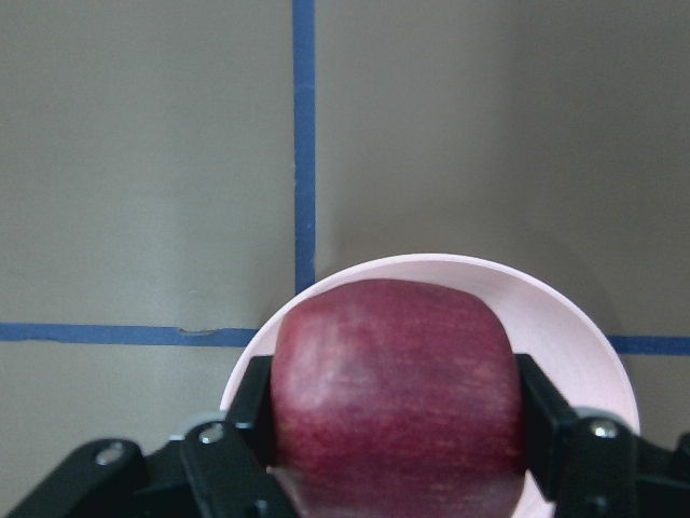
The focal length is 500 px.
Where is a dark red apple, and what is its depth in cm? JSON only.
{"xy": [396, 380], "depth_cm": 12.1}
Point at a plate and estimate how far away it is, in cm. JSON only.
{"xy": [547, 328], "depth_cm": 23.6}
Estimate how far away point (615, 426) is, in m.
0.10
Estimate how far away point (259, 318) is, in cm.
25.3
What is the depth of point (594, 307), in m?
0.25
